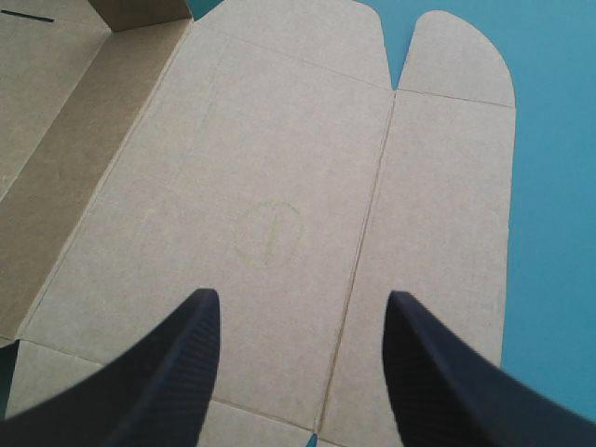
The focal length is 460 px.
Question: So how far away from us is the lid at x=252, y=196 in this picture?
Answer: Around 0.35 m

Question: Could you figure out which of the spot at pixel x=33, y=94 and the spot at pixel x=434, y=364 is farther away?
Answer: The spot at pixel x=33, y=94

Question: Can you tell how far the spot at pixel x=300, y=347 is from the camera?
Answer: Around 0.30 m

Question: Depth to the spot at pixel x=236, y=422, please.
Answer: Around 0.28 m

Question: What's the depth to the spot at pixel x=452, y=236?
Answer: Around 0.34 m

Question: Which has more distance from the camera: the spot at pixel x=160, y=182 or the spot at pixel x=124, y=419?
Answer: The spot at pixel x=160, y=182

